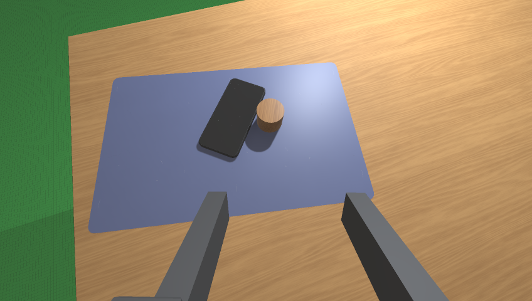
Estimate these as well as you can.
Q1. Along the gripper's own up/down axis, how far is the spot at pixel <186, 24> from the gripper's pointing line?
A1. In the wrist view, the vertical jog that puts the tool tip in line with the spot at pixel <186, 24> is 17cm up.

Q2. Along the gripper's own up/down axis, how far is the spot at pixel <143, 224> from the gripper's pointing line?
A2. In the wrist view, the vertical jog that puts the tool tip in line with the spot at pixel <143, 224> is 12cm down.

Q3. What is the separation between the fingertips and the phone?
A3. The phone lies roughly 23cm from the fingertips.

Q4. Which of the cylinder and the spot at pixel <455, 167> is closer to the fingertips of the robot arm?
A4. The hand is nearer to either the cylinder or the spot at pixel <455, 167>, and that one is the cylinder.

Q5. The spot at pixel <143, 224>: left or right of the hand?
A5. Measured against the claw, the spot at pixel <143, 224> lies left.

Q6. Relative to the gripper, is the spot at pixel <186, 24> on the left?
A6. yes

